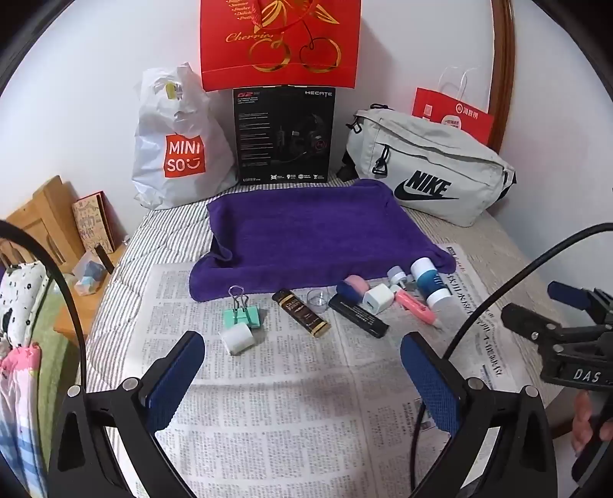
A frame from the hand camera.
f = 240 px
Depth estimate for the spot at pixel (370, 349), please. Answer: 9.9 inches
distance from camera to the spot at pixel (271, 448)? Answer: 6.7 inches
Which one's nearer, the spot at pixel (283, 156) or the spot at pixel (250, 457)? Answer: the spot at pixel (250, 457)
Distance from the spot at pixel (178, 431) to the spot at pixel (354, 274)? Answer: 11.3 inches
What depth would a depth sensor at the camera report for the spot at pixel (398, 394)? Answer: 8.2 inches
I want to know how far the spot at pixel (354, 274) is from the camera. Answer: 12.3 inches
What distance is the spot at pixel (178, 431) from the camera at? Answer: 6.7 inches
